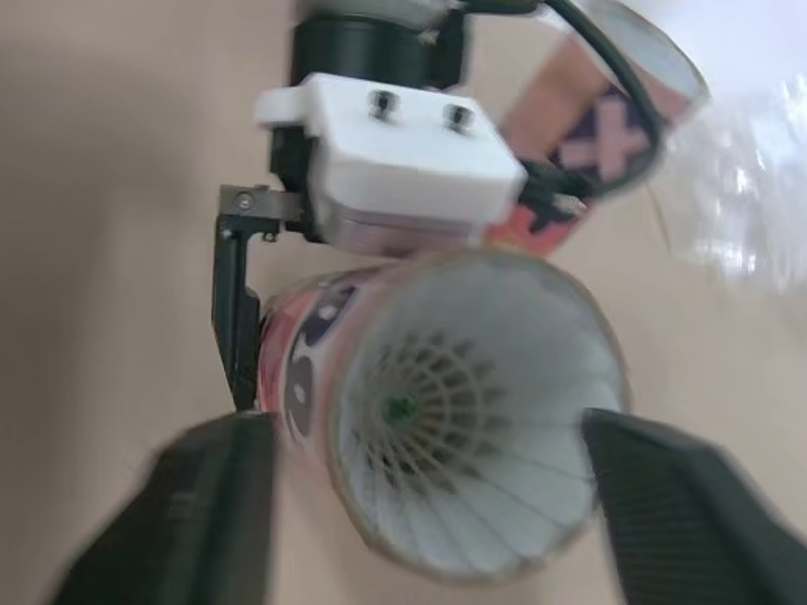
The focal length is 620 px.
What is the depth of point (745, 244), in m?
0.472
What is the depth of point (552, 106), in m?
0.272
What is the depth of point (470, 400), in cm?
15.6
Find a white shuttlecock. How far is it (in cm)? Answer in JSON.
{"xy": [473, 374], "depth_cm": 15.3}
